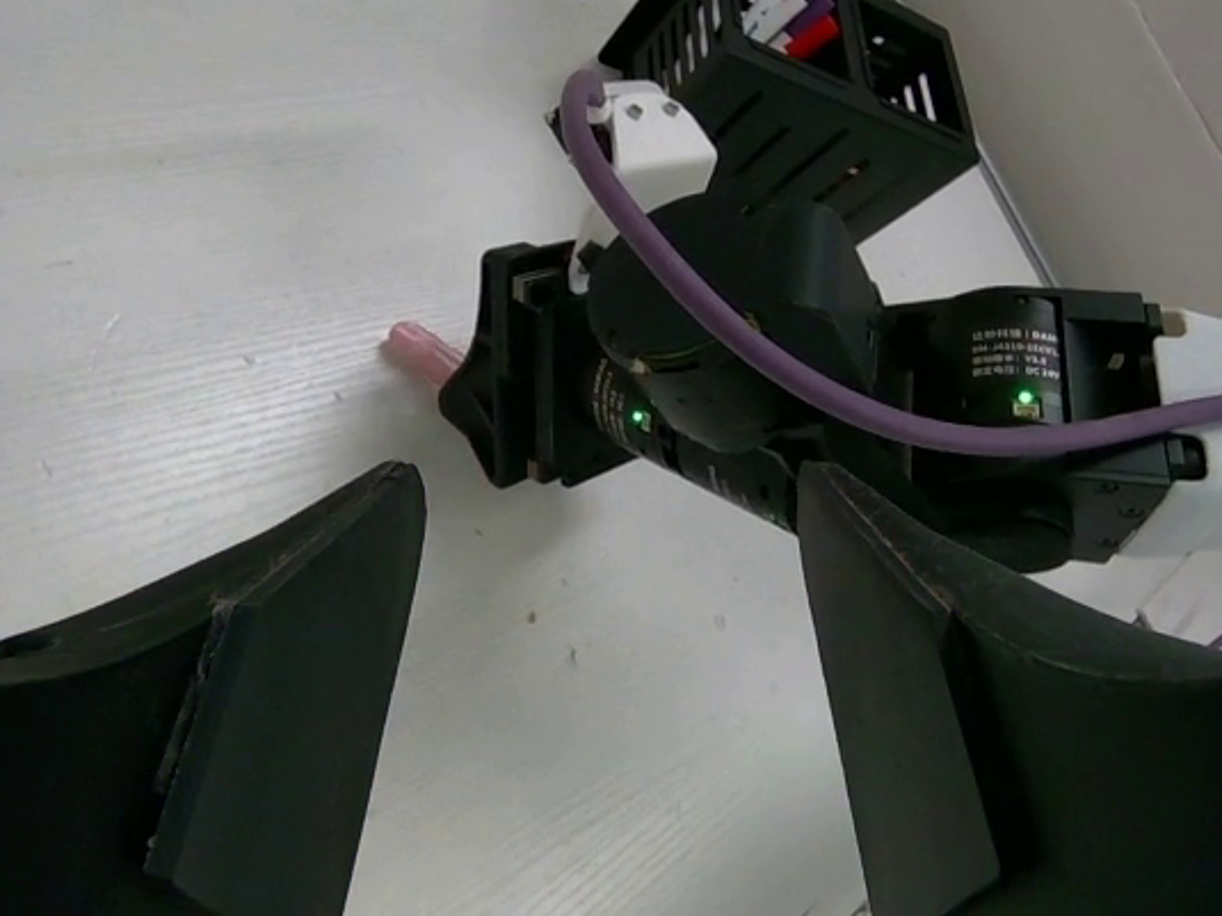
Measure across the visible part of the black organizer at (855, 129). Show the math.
Actual size ≈ 21.9 cm
Opposite edges: (634, 7), (955, 176)
Apparent size = √((955 - 634)² + (176 - 7)²) = 363 px
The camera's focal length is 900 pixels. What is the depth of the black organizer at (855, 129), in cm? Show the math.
Distance = focal length × actual size / apparent size = 900 × 21.9 / 363 = 54.3 cm
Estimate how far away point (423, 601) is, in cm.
39.3
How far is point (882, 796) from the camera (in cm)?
9.8
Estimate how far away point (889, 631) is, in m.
0.094
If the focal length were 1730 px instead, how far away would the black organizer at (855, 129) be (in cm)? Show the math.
Distance = focal length × actual size / apparent size = 1730 × 21.9 / 363 = 104.4 cm
